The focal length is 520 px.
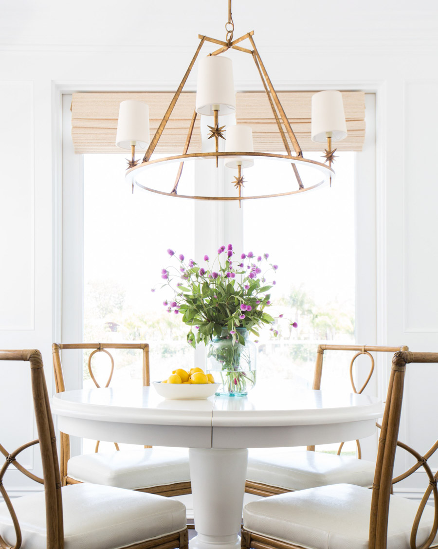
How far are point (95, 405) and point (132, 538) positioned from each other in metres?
0.35

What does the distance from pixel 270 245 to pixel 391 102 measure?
1083 mm

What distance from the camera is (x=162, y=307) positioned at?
10.3 feet

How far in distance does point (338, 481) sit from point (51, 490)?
1037mm

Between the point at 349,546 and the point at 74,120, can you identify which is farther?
the point at 74,120

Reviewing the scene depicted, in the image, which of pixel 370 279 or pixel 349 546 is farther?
pixel 370 279

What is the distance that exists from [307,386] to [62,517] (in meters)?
2.06

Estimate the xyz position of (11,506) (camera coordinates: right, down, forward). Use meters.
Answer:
(-0.48, 0.54, 1.21)

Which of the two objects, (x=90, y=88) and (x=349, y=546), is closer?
(x=349, y=546)

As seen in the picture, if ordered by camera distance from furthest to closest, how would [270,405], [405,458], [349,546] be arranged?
[405,458]
[270,405]
[349,546]

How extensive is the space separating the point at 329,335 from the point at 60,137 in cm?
201

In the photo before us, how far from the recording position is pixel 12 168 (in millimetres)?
3012

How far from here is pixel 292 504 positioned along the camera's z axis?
1.40 m

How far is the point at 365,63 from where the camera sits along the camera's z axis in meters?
3.02

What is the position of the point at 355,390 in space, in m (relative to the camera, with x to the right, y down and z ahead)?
(0.59, 0.50, 2.26)

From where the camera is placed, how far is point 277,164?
10.4 ft

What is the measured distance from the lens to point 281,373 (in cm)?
310

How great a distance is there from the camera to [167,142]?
303 centimetres

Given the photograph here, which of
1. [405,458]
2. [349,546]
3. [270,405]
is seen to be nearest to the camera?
[349,546]

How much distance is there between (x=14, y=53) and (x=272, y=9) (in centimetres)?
151

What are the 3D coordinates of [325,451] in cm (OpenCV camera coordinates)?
(64, 106, 311)

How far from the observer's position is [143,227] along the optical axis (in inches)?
125

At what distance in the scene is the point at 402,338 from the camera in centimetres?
295
